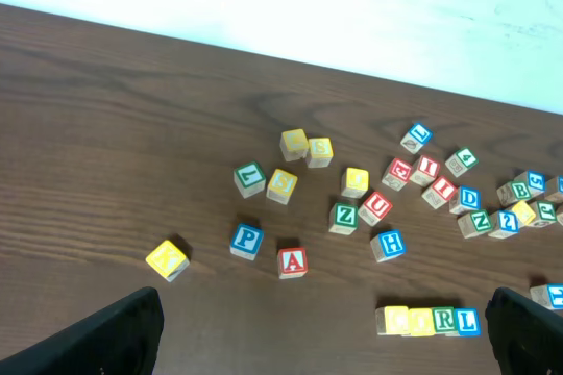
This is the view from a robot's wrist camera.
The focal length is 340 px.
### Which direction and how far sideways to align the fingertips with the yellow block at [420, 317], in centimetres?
Right by 11.5 centimeters

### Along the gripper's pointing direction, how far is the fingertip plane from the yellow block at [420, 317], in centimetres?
21.7 centimeters

